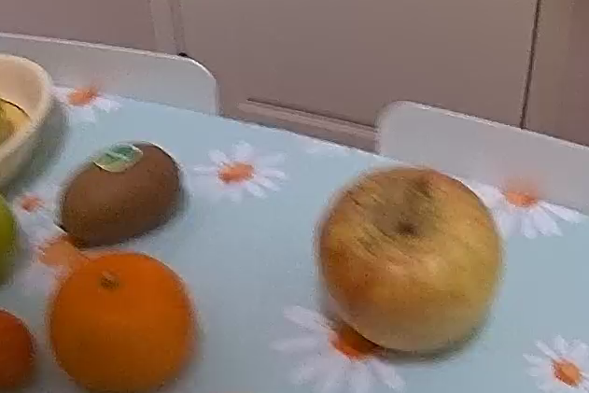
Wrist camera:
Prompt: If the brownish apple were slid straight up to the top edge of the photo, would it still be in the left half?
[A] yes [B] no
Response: [B] no

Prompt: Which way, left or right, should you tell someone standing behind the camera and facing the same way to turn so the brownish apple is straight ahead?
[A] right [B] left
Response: [A] right

